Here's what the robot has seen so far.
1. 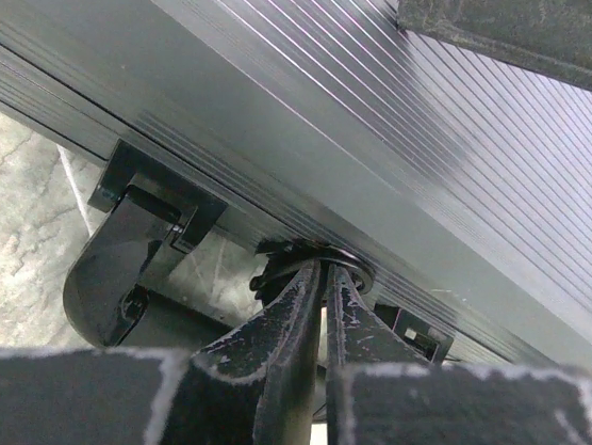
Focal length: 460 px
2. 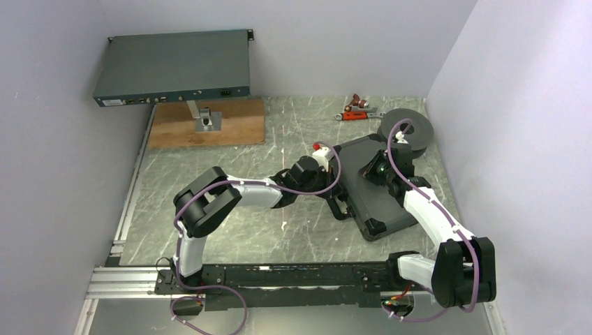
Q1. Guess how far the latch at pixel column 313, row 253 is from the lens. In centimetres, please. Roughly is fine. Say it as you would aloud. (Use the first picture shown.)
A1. Fifteen centimetres

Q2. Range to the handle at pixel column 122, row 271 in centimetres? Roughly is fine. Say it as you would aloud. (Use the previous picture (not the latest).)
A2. Fifteen centimetres

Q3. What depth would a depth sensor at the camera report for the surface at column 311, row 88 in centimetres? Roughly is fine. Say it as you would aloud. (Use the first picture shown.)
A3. Eleven centimetres

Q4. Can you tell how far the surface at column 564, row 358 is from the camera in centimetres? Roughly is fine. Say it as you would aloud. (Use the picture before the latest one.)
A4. Eighteen centimetres

